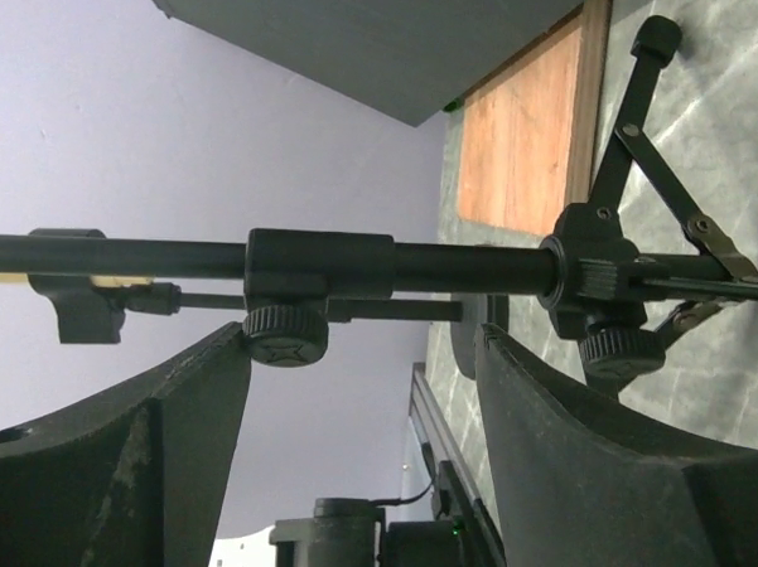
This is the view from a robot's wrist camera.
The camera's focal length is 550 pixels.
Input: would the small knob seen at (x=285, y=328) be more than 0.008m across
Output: yes
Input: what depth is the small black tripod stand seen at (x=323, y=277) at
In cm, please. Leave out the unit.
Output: 14.3
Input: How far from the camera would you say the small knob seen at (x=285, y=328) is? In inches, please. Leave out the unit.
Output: 5.3
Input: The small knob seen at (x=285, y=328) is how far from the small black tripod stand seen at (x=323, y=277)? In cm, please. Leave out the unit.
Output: 1.7
